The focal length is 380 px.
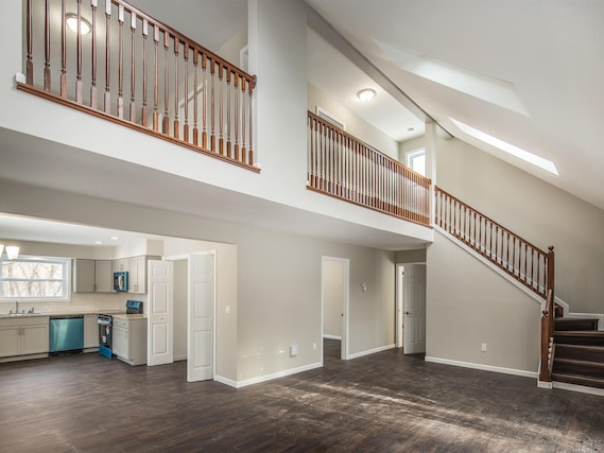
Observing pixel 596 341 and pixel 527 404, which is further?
pixel 596 341

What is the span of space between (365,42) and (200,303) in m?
4.60

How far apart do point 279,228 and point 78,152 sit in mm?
3617

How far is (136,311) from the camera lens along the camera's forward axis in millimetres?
8200

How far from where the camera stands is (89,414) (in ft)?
15.0

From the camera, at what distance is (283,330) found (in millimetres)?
6231

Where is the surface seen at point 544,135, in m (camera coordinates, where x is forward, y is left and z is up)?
(4.22, -2.70, 1.02)

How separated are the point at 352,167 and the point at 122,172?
10.7ft

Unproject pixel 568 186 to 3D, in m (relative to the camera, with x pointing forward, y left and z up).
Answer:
(6.56, -4.61, 0.70)

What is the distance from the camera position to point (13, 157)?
9.06 feet

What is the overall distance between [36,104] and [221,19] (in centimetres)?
355

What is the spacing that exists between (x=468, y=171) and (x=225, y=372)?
22.0 ft

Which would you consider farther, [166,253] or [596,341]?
[166,253]

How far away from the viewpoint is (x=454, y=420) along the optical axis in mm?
4349

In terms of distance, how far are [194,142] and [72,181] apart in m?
1.17

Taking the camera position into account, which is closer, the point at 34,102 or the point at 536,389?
the point at 34,102

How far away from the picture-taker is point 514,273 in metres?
6.80

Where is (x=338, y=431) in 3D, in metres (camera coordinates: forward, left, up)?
(4.02, -0.38, -2.17)

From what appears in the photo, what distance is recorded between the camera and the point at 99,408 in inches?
187

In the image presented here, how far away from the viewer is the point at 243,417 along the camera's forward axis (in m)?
4.39

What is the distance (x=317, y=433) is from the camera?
3.96 meters

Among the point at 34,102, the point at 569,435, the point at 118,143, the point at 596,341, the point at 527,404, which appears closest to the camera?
the point at 34,102

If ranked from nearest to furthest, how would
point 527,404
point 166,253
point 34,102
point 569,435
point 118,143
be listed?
point 34,102, point 118,143, point 569,435, point 527,404, point 166,253
